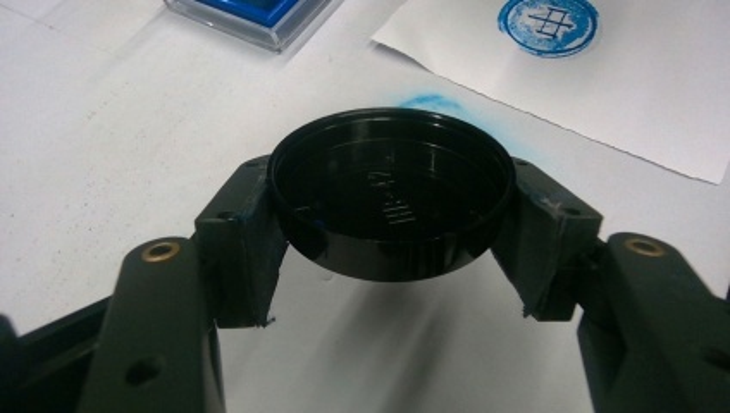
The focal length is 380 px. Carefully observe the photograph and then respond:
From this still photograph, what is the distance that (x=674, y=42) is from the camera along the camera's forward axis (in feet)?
0.523

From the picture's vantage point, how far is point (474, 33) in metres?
0.176

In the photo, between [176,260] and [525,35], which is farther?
[525,35]

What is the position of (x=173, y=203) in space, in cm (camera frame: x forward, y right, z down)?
(15.5, -8.0, -0.1)

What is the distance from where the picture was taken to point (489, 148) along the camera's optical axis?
8.6 cm

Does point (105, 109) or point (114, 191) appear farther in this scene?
point (105, 109)

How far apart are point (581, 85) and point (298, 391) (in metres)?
0.161

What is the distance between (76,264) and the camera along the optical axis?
0.148 m

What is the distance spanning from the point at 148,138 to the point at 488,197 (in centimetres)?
15.9

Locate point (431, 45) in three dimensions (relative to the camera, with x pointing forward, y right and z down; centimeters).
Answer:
(17.5, 3.1, -7.6)

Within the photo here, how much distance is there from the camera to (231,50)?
0.193m

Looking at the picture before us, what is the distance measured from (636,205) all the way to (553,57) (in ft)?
0.244

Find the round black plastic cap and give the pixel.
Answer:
[391,193]

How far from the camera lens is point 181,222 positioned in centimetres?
15.0

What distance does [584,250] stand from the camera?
6.6cm

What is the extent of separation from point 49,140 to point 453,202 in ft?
0.659

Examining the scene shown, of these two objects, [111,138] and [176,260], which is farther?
[111,138]

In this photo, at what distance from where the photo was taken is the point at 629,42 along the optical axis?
0.532 feet
